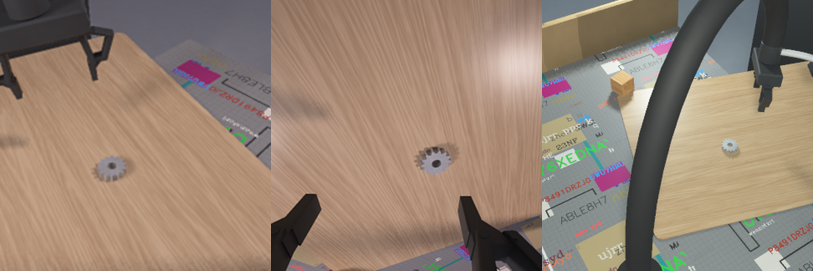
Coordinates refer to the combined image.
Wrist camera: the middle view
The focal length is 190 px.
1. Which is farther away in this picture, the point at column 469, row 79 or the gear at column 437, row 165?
I'd go with the gear at column 437, row 165.
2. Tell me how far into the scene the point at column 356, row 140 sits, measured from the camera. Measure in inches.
8.8 in or so.
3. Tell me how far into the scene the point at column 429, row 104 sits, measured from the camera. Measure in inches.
It's about 8.2 in away.
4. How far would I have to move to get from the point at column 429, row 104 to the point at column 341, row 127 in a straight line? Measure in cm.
I'd say 10.0 cm.
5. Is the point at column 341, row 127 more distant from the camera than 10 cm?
Yes
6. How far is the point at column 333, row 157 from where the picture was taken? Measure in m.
Maybe 0.232 m.
